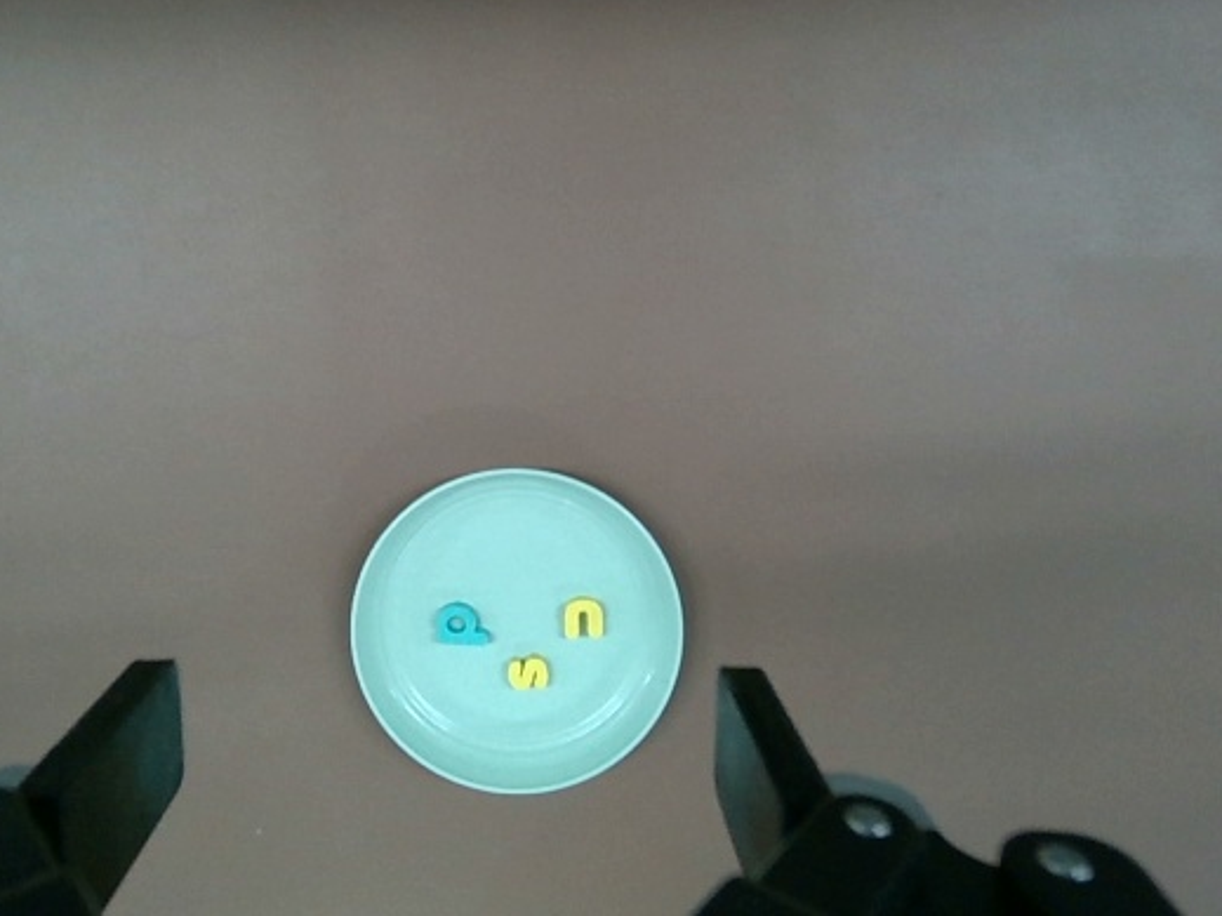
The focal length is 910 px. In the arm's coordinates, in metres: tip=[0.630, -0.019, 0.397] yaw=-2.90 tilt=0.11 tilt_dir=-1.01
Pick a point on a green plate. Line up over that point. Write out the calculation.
Green plate: at (512, 742)
Where the gripper would land: (516, 443)
Gap right in the image ≈ -0.005 m
Gap up in the image ≈ -0.185 m
Image right, in the arm's axes = (cos(yaw), sin(yaw)) = (cos(-2.90), sin(-2.90)) = (-0.971, -0.239)
Image up, in the arm's axes = (-sin(yaw), cos(yaw)) = (0.239, -0.971)
Move = gap right × image right + gap up × image up = -0.005 × (-0.971, -0.239) + (-0.185) × (0.239, -0.971) = (-0.039, 0.181) m
Goal = tip + move = (0.630, -0.019) + (-0.039, 0.181) = (0.591, 0.162) m
Distance to move = √((-0.039)² + 0.181²) = 0.185 m
Already lined up (within 0.02 m)? 0.185 ≥ 0.02, so no
